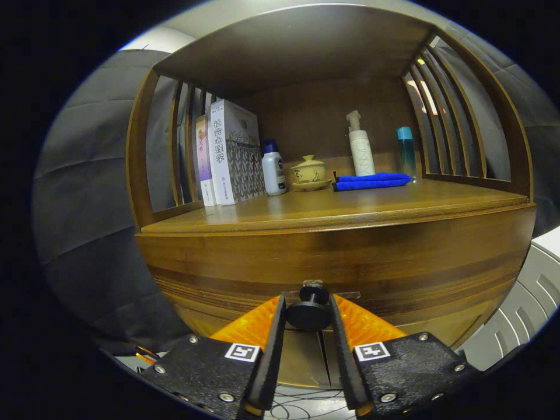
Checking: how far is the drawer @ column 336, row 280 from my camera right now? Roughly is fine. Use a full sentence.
The drawer @ column 336, row 280 lies at roughly 15 centimetres from the camera.
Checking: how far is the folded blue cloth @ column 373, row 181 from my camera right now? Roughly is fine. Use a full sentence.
The folded blue cloth @ column 373, row 181 lies at roughly 30 centimetres from the camera.
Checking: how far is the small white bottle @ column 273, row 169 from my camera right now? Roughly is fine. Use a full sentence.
The small white bottle @ column 273, row 169 lies at roughly 39 centimetres from the camera.
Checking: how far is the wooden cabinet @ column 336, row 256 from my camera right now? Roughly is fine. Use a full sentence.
The wooden cabinet @ column 336, row 256 lies at roughly 15 centimetres from the camera.
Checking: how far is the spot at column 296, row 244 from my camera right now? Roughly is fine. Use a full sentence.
The spot at column 296, row 244 lies at roughly 16 centimetres from the camera.
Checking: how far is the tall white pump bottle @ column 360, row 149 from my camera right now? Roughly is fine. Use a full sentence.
The tall white pump bottle @ column 360, row 149 lies at roughly 37 centimetres from the camera.
